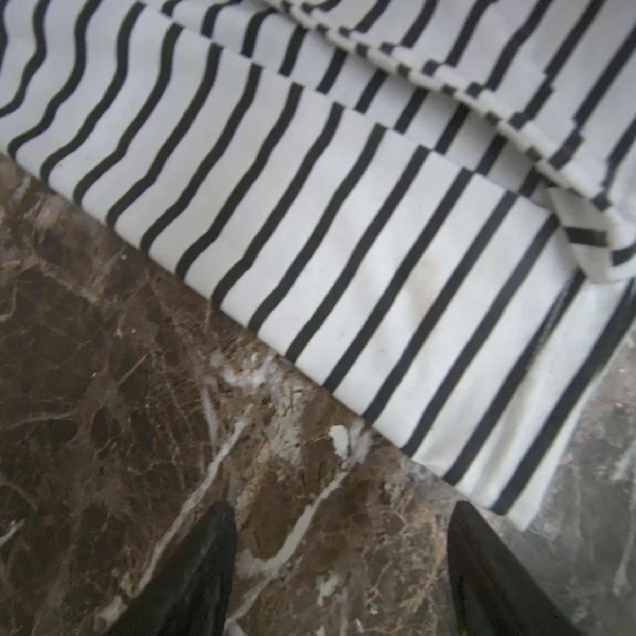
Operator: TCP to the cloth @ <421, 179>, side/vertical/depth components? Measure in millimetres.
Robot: 32mm to the right; 70mm up; 87mm forward
